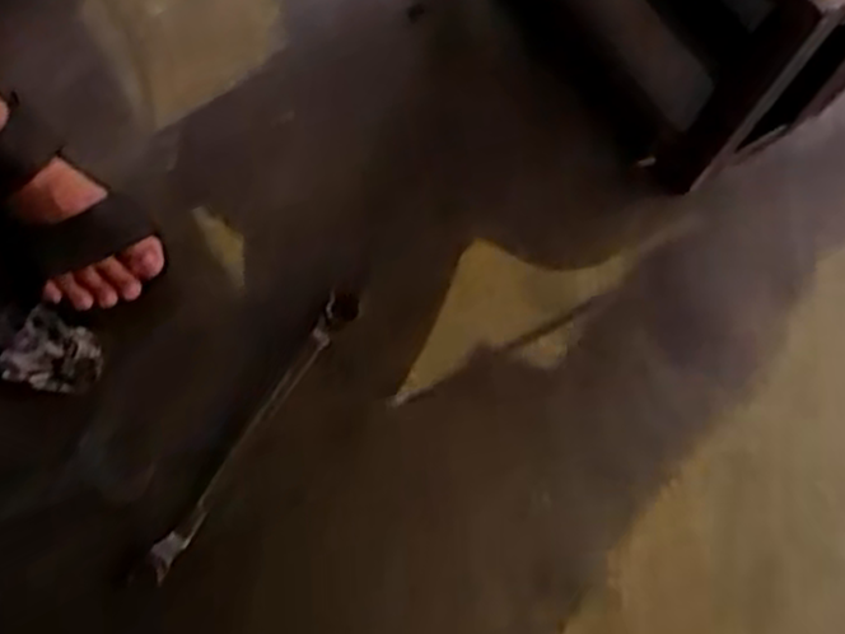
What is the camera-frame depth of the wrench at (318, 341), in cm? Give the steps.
Edges: (353, 291), (147, 579)
True size across the view: about 26.0 cm
Size in the image = sqrt((353 - 147)^2 + (579 - 291)^2) = 354 px
Focal length: about 1010 px
Distance from the camera = focal length * true size / size in the image = 1010 * 26.0 / 354 = 74.2 cm
